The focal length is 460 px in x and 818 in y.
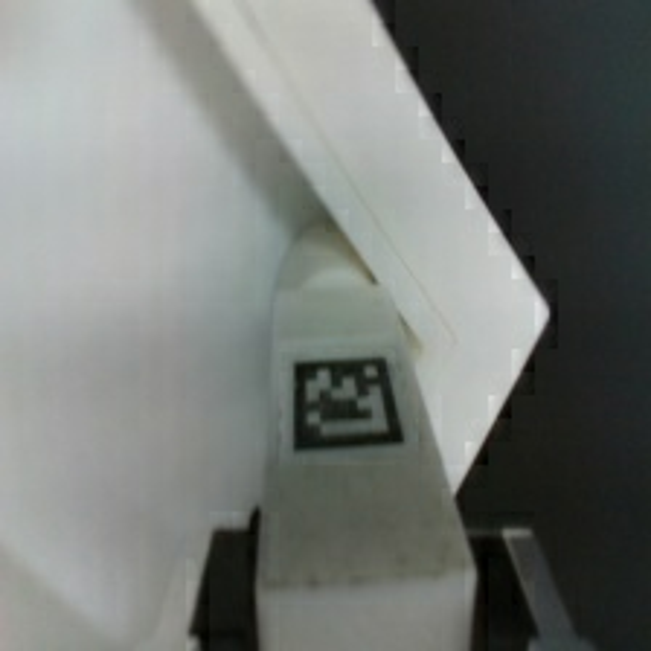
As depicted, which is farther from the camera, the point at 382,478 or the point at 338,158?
the point at 338,158

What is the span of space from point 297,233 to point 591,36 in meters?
0.10

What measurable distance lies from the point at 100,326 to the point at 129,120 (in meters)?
0.04

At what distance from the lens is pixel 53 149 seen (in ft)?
0.44

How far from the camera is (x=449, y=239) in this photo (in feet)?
0.42

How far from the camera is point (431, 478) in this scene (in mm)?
75

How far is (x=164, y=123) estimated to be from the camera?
13.7 cm

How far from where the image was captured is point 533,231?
0.518ft

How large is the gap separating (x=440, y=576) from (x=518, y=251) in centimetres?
11.0

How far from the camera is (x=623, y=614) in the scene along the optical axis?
19.8 cm

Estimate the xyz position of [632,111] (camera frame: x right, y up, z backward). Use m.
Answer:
(0.101, 0.039, -0.153)

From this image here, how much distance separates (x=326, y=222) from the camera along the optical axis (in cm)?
14.7

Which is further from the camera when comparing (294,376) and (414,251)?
(414,251)

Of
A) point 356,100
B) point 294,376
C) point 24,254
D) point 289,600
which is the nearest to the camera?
point 289,600

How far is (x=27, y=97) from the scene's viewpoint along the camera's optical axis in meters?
0.13

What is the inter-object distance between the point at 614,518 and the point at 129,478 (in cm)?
18.8

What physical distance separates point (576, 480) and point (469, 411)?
0.236 ft

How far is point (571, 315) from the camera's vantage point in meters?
0.17

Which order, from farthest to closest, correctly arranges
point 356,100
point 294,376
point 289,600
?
point 356,100 → point 294,376 → point 289,600

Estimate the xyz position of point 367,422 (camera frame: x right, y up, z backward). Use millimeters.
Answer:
(7, -10, -83)

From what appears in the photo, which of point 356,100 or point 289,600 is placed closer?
point 289,600

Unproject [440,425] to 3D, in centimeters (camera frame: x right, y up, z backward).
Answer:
(3.3, -1.8, -13.9)
